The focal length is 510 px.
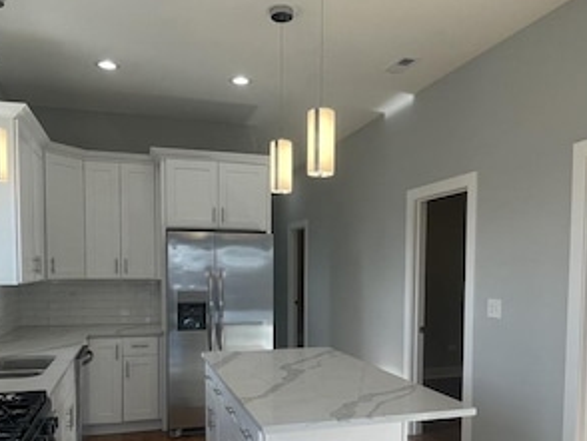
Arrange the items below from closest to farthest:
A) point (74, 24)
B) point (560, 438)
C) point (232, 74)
point (560, 438), point (74, 24), point (232, 74)

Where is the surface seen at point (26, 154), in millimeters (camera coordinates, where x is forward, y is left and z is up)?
(3618, 1833, 415)

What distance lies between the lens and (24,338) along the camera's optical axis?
12.3ft

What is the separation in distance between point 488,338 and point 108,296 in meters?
3.30

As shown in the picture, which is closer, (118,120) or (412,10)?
(412,10)

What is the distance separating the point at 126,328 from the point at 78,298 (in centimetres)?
65

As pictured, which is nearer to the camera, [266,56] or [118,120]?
[266,56]

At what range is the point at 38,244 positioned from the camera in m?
3.82

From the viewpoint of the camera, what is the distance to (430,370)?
20.8ft

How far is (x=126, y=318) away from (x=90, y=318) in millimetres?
316

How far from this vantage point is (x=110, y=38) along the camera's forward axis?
3.44 m

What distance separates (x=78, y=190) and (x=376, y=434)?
11.2 ft

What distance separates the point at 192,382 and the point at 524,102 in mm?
3176

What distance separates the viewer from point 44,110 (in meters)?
4.87

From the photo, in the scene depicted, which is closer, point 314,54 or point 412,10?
point 412,10

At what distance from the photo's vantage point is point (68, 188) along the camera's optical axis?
4317 mm

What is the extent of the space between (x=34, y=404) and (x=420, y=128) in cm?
347

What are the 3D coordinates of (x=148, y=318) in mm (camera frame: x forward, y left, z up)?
(4783, 1381, -967)

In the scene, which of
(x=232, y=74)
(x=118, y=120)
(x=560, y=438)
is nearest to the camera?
(x=560, y=438)

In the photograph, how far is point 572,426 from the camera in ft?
8.58

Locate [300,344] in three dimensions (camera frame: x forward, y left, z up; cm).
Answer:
(759, -11, -193)

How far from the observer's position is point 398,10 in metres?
3.07

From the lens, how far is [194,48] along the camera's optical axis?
141 inches
